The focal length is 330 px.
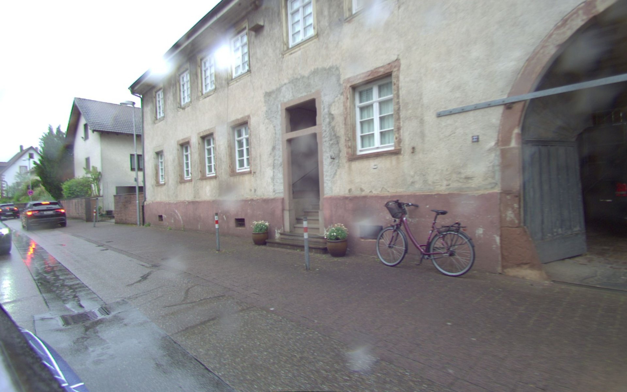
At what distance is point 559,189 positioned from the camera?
17.1ft

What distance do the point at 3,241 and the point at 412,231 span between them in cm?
1178

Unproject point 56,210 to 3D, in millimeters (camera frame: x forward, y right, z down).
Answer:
(18428, -14262, 884)

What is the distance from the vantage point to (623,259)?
5.38 meters

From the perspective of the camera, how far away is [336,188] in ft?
23.9

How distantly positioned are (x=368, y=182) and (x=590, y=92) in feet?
13.4

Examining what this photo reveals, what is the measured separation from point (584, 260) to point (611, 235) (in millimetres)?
2165

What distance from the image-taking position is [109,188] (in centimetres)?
2492

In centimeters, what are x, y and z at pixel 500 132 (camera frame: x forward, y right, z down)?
(496, 291, -92)

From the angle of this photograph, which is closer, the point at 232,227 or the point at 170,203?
the point at 232,227

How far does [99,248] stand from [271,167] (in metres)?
6.00

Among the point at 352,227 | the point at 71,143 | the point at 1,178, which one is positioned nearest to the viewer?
the point at 352,227

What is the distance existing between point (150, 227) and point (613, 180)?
16810 mm

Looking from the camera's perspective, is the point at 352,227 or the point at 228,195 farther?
the point at 228,195

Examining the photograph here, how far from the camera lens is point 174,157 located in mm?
13812

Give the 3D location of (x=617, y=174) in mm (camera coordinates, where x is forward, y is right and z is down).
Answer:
(6280, 5955, -377)

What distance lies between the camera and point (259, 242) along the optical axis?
8.71 meters

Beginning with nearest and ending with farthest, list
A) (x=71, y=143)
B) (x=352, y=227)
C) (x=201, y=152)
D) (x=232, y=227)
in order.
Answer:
(x=352, y=227) < (x=232, y=227) < (x=201, y=152) < (x=71, y=143)

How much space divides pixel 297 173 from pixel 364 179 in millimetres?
2985

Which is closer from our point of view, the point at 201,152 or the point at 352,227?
the point at 352,227

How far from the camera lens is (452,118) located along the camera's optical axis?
17.9 feet

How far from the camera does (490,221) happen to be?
4.95 metres

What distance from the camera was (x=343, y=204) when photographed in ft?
23.4
